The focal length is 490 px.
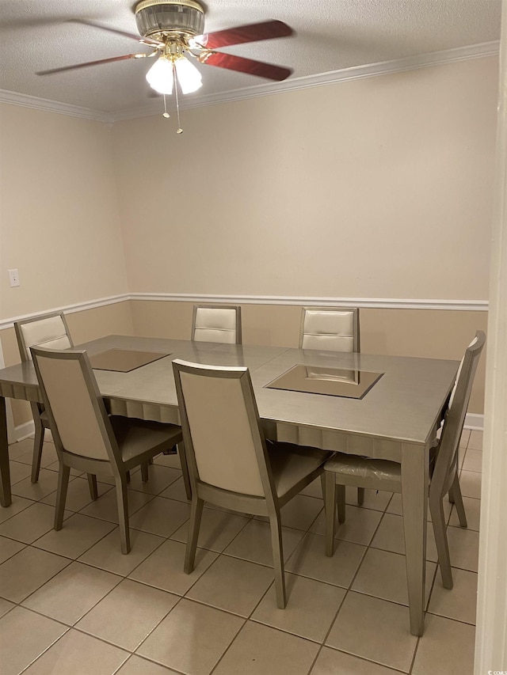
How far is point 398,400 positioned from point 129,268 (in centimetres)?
316

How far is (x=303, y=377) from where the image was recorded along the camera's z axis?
7.73ft

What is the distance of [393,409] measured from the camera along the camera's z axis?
1895 mm

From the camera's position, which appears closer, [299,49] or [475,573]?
[475,573]

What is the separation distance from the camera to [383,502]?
2596 millimetres

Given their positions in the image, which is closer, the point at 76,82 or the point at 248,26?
the point at 248,26

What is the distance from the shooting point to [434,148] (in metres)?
3.17

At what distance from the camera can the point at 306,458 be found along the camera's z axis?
211cm

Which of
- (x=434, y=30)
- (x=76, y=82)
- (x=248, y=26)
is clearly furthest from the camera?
(x=76, y=82)

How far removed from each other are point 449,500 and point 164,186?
3.16 metres

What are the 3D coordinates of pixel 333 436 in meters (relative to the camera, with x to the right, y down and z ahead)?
(0.29, 0.36, 1.80)

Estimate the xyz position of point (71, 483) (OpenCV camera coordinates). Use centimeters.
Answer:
(-109, 88, 297)

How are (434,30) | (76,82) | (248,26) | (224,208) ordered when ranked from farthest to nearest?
(224,208) → (76,82) → (434,30) → (248,26)

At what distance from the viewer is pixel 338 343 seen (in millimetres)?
2883

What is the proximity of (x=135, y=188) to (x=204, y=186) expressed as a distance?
70cm

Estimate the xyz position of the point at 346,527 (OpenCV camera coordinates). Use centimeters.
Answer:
(45, 92, 239)

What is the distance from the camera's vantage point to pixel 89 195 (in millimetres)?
4105

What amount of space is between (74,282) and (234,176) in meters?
1.54

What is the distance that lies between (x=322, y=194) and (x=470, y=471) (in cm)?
207

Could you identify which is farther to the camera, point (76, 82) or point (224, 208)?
point (224, 208)

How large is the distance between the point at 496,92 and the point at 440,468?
2.29 meters

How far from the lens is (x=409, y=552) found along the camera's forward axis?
173 cm

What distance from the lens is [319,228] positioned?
11.9 feet
